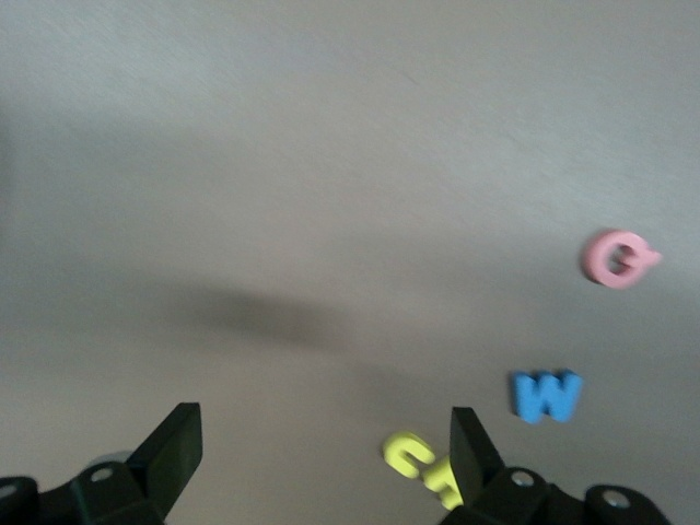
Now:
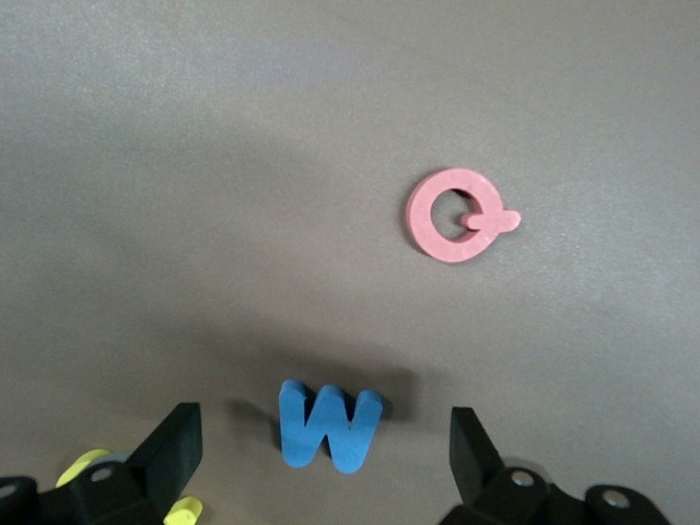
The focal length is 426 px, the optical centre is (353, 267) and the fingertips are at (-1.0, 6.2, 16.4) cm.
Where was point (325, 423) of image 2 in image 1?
[546, 396]
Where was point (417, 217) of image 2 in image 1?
[596, 264]
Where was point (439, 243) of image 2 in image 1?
[609, 276]
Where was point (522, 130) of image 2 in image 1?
[654, 198]
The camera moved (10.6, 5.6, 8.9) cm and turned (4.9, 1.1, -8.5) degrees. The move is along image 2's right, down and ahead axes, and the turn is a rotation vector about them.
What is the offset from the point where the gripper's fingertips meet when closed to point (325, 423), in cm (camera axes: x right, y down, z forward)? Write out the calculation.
In image 1: (546, 396)
Lens distortion: small
With the camera's turn undone = (546, 396) rotated by (-4.9, -1.1, 8.5) degrees = (518, 463)
Parallax in x = 518 − 325 = 193 px
Pixels from centre = 518 − 353 = 165 px
Depth = (focal length × move right − pixels from centre × move ahead) / parallax = (426 × 10.6 − 165 × 8.9) / 193 = (4515.6 − 1468.5) / 193 = 3047.1 / 193 = 15.8 cm
Right of the camera = (x − centre x) × depth / focal length = (325 − 353) × 15.8 / 426 = -1.0 cm
Down from the camera = (y − centre y) × depth / focal length = (423 − 267) × 15.8 / 426 = 5.8 cm
Offset = (right, down, depth) − fingertips = (-1.0, 5.8, 15.8) − (-1.0, 6.2, 16.4) = (0.0, -0.4, -0.6) cm
Between the fingers? yes
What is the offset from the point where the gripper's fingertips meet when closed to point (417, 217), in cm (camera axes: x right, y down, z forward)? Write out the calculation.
In image 1: (596, 264)
Lens distortion: small
With the camera's turn undone = (596, 264) rotated by (-4.9, -1.1, 8.5) degrees = (582, 335)
Parallax in x = 582 − 417 = 165 px
Pixels from centre = 582 − 353 = 229 px
Depth = (focal length × move right − pixels from centre × move ahead) / parallax = (426 × 10.6 − 229 × 8.9) / 165 = (4515.6 − 2038.1) / 165 = 2477.5 / 165 = 15.0 cm
Right of the camera = (x − centre x) × depth / focal length = (417 − 353) × 15.0 / 426 = 2.3 cm
Down from the camera = (y − centre y) × depth / focal length = (217 − 267) × 15.0 / 426 = -1.8 cm
Offset = (right, down, depth) − fingertips = (2.3, -1.8, 15.0) − (-1.0, 6.2, 16.4) = (3.3, -8.0, -1.4) cm
Between the fingers? no
